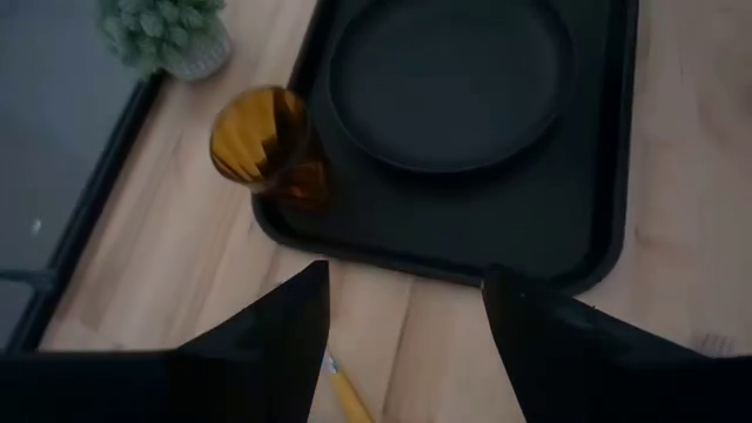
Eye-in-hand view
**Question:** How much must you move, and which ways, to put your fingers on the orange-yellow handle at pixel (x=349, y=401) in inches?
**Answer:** left by 1.4, down by 7.9, forward by 5.9

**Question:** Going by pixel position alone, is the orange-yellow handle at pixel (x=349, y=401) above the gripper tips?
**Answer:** no

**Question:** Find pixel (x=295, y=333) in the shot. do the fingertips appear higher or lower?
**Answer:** higher

